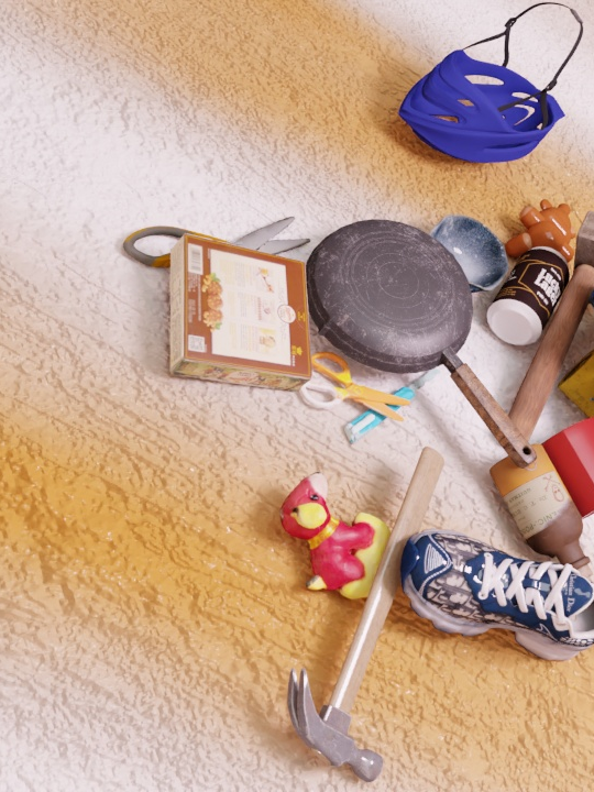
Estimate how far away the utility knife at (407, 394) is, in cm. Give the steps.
Edge pixels: (345, 435), (439, 369)
Real size across the line of sight ≈ 12.9 cm
Apparent size = √((439 − 345)² + (435 − 369)²) = 115 px
Focal length ≈ 1010 px
Depth = focal length × real size / apparent size = 1010 × 12.9 / 115 = 113.3 cm
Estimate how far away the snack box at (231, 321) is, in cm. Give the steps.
Edge pixels: (239, 246), (239, 385)
Real size across the line of sight ≈ 14.6 cm
Apparent size = 385 − 246 = 139 px
Depth = focal length × real size / apparent size = 1010 × 14.6 / 139 = 106.1 cm
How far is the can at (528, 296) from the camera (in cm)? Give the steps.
Edge pixels: (556, 250), (502, 341)
Real size across the line of sight ≈ 13.3 cm
Apparent size = √((556 − 502)² + (341 − 250)²) = 106 px
Depth = focal length × real size / apparent size = 1010 × 13.3 / 106 = 126.7 cm
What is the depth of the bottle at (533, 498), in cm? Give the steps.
Edge pixels: (509, 458), (566, 563)
Real size across the line of sight ≈ 13.4 cm
Apparent size = √((566 − 509)² + (563 − 458)²) = 119 px
Depth = focal length × real size / apparent size = 1010 × 13.4 / 119 = 113.7 cm
